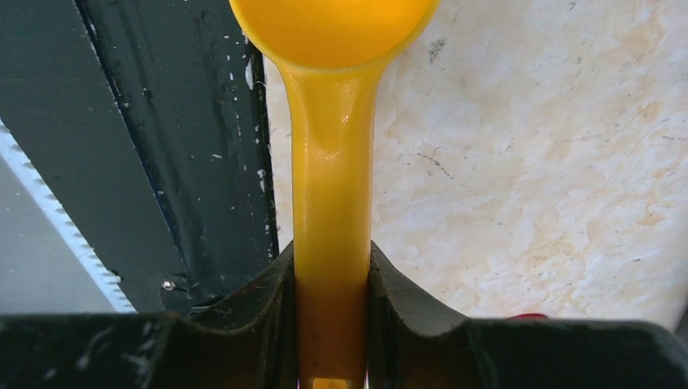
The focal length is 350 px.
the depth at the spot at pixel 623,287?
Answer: 33.2 cm or so.
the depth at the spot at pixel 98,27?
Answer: 13.9 cm or so.
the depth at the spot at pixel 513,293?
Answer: 32.3 cm or so.
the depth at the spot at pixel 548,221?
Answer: 25.2 cm or so.
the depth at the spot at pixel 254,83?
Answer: 16.4 cm or so.
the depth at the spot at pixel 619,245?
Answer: 28.2 cm or so.
